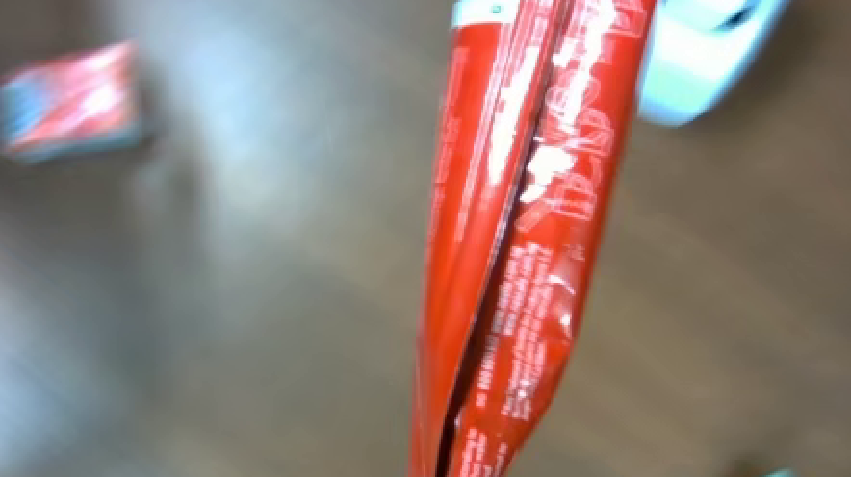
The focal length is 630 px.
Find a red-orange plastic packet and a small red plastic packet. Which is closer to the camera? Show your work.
Red-orange plastic packet: at (491, 218), depth ≈ 7.6 cm
Small red plastic packet: at (68, 99), depth ≈ 36.6 cm
Compare the depths: 7.6 < 36.6
Answer: red-orange plastic packet
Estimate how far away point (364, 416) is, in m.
0.377
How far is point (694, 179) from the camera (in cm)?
38.3
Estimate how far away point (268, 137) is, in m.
0.393
